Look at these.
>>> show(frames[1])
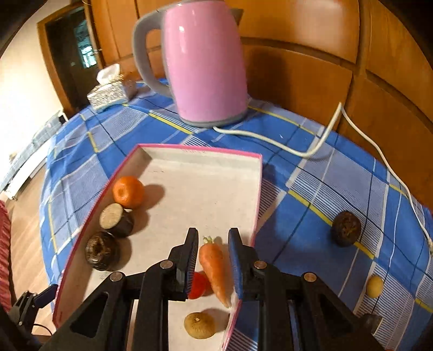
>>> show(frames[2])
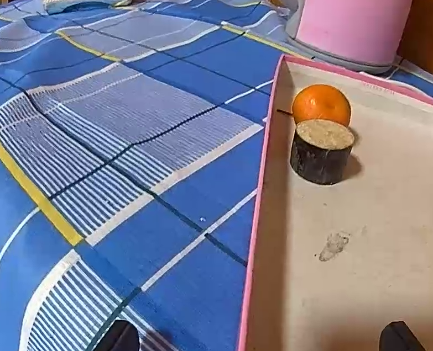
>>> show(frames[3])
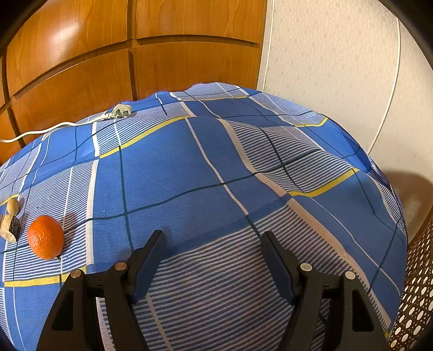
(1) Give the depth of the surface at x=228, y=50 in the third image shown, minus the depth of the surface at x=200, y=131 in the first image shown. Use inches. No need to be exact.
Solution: 3 inches
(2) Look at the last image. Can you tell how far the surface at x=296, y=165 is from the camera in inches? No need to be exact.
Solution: approx. 7 inches
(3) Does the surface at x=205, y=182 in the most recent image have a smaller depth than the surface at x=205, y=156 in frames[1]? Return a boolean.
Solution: true
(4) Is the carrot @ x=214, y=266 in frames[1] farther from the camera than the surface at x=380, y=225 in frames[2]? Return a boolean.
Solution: false
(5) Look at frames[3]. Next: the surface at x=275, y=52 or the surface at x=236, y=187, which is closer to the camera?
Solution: the surface at x=236, y=187
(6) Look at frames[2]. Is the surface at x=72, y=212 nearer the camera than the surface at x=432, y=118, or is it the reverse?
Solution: the surface at x=72, y=212
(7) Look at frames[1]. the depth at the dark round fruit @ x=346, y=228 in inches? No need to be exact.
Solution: approx. 6 inches
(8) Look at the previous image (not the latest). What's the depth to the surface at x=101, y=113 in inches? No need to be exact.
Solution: approx. 10 inches
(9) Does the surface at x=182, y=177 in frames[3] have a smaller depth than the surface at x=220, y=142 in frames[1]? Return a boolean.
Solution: true
